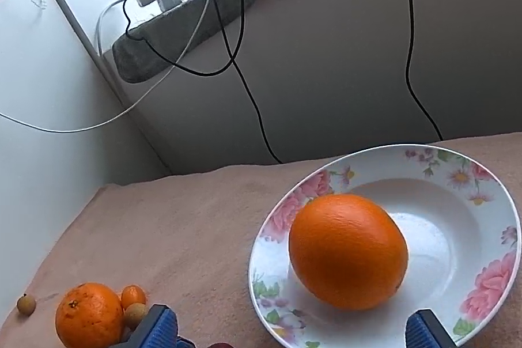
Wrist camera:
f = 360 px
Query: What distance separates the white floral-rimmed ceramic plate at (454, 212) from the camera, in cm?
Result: 22.7 cm
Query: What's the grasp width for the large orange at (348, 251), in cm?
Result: 7.1 cm
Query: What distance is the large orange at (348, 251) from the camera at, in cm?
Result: 18.8 cm
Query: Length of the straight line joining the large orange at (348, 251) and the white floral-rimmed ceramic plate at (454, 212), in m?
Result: 0.093 m
